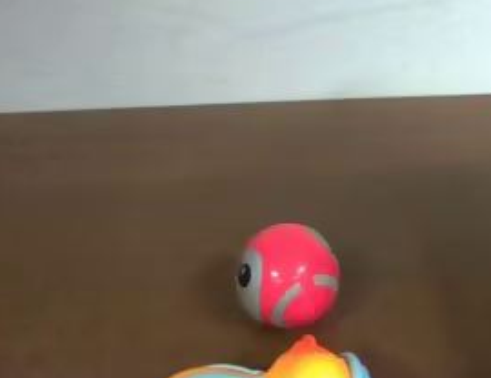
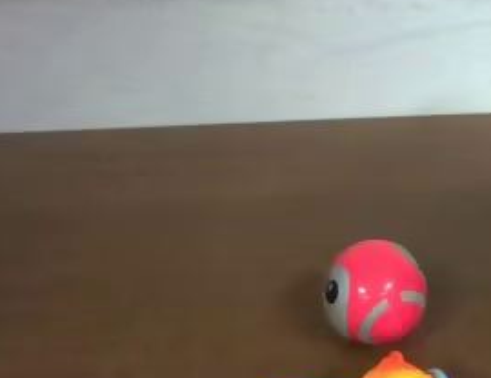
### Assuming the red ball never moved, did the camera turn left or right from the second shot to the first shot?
right

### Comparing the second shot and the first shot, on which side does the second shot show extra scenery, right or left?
left

